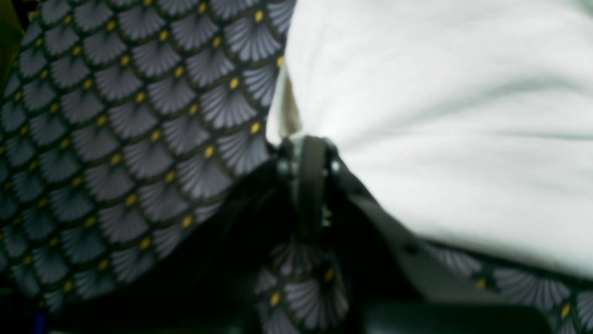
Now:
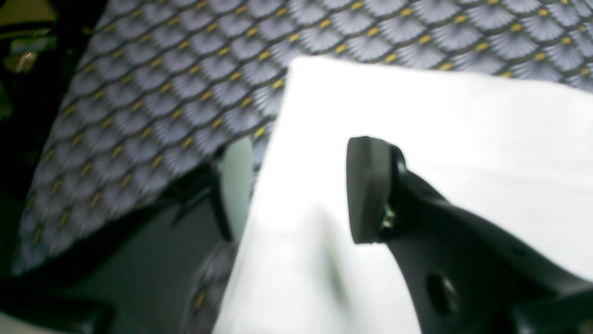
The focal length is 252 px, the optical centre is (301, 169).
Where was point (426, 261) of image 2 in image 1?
on the gripper
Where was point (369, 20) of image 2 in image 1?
out of view
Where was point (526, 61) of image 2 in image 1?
out of view
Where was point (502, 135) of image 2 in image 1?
out of view
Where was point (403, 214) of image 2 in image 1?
on the gripper
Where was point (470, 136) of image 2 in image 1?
out of view
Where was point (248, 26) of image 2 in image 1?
out of view
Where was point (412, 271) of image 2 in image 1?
on the gripper
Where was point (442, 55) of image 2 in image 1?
out of view
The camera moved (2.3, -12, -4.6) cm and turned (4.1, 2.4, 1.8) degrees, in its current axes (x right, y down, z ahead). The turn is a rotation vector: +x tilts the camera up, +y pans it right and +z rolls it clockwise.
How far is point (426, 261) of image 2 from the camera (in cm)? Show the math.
Match in image 1: it moves with the camera, so can't triangulate
Estimated depth: about 7.2 cm
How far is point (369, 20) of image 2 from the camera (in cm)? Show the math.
Match in image 1: out of view, so can't triangulate
Estimated depth: about 19.9 cm
